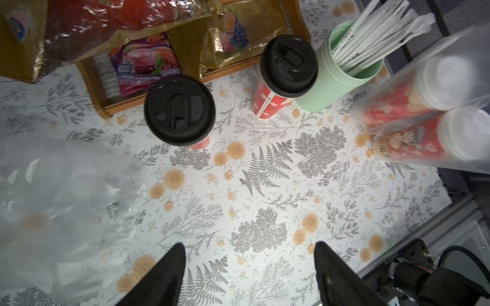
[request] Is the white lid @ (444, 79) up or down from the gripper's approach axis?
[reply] up
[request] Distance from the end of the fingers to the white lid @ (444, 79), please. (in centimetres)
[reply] 41.0
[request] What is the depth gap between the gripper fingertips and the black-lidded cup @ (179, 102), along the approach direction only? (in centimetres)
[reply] 15.1
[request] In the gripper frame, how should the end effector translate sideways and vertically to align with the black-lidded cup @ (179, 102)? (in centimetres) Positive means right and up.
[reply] -8.3, 4.4
